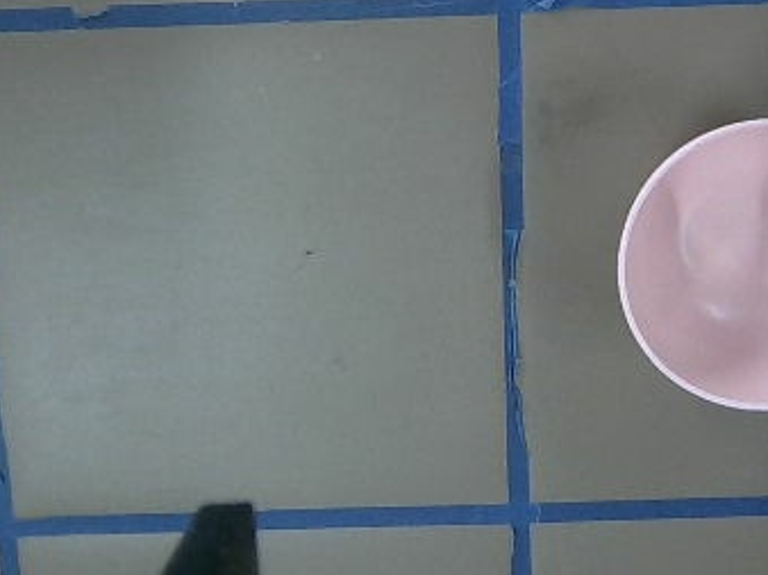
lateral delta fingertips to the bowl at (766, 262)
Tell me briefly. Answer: About 10.7 cm right, I think.
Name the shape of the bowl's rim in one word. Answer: Round
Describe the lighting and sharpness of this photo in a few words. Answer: Dim, uneven lighting; slightly soft focus
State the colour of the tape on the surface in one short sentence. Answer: The tape is blue.
